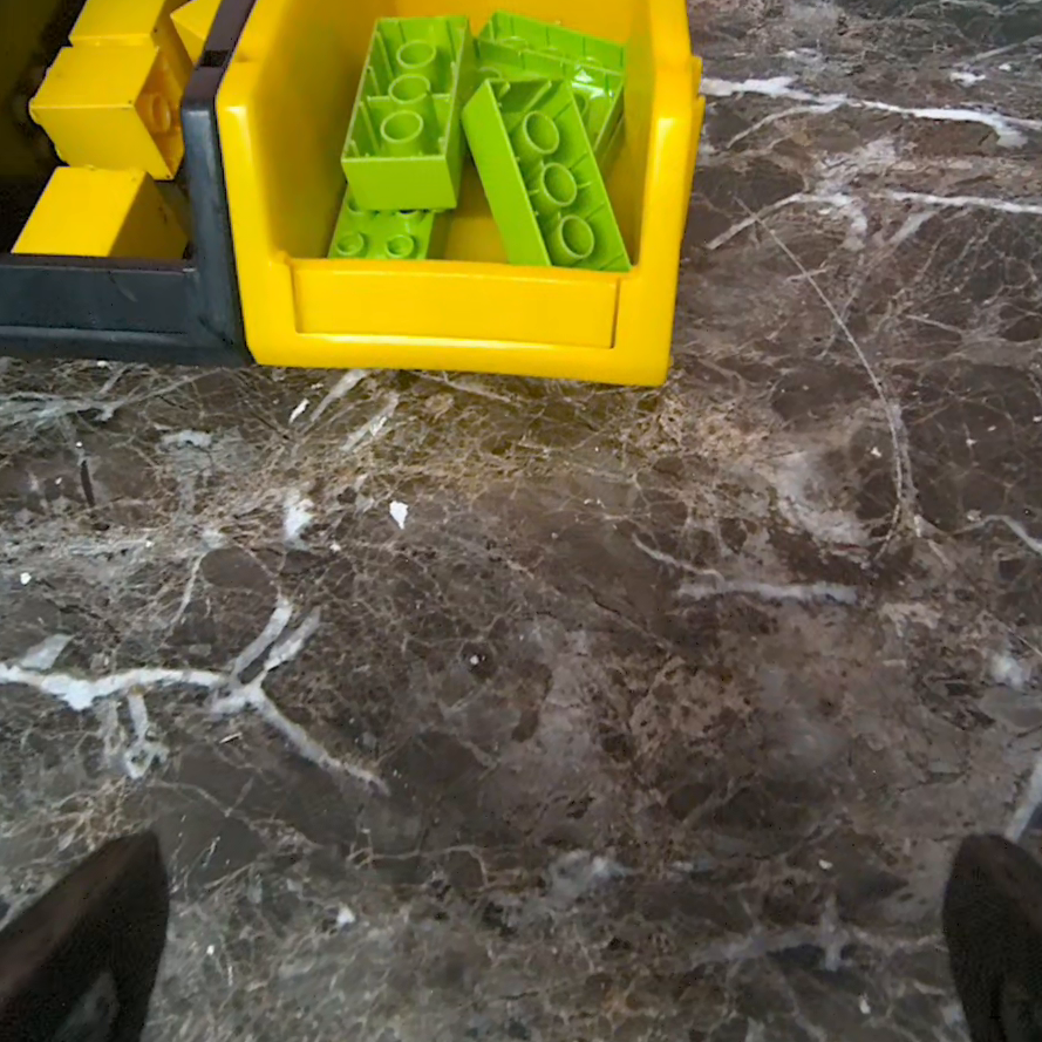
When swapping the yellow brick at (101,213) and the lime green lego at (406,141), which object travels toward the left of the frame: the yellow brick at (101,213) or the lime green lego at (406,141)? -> The lime green lego.
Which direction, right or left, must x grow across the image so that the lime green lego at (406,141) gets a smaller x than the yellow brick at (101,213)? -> Left.
